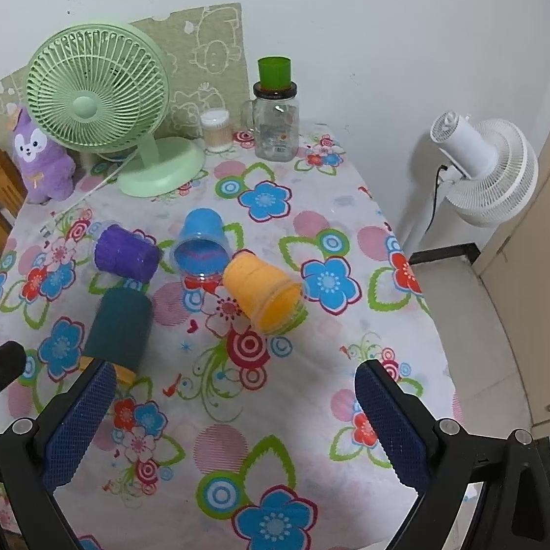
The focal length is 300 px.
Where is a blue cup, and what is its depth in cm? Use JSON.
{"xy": [200, 250], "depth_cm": 39.0}
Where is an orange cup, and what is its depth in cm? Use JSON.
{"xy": [266, 293], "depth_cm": 30.1}
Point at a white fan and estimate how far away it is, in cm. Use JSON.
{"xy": [481, 160], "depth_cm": 46.4}
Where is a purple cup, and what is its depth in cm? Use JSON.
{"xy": [124, 255], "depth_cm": 37.1}
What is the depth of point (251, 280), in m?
0.320
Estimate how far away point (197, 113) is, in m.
0.561
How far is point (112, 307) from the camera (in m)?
0.332
